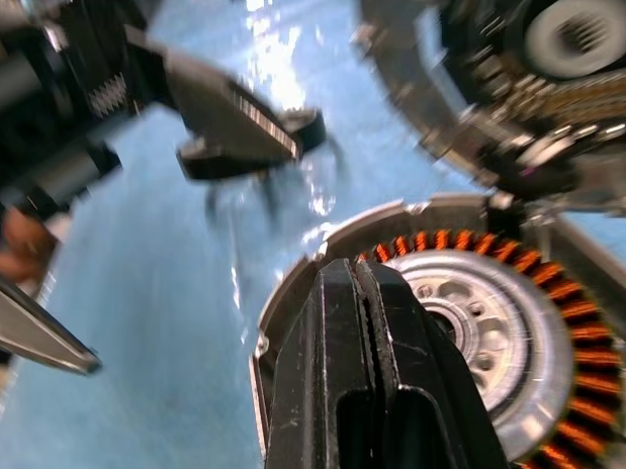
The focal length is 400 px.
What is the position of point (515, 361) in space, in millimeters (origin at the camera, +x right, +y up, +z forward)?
(45, -28, 88)

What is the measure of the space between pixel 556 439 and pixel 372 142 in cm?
16.1

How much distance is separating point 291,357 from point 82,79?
0.366ft

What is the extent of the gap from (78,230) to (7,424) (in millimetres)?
133

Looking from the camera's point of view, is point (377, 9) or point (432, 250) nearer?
point (377, 9)

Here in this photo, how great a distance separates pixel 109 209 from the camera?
268 mm

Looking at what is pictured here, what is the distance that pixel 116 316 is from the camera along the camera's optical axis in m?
0.185

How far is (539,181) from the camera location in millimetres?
100

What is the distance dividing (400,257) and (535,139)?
4.7 centimetres

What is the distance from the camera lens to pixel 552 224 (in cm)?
10.3

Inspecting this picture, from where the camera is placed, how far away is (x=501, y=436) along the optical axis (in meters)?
0.080

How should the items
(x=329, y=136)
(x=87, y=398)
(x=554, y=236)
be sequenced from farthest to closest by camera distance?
1. (x=329, y=136)
2. (x=87, y=398)
3. (x=554, y=236)

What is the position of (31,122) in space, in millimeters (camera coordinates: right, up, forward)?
(-82, 33, 116)

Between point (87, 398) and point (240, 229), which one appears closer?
point (87, 398)

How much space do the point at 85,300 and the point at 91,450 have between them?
88 mm

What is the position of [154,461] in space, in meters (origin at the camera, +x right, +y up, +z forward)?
(-0.050, -0.072, 0.125)

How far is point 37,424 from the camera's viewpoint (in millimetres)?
155

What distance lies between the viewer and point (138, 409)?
0.142m

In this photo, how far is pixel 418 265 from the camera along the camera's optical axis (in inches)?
4.46

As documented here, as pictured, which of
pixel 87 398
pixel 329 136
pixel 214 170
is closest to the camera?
pixel 87 398

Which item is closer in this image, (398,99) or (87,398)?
(398,99)

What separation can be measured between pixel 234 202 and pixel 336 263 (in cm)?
13.6

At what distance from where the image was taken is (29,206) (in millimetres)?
125
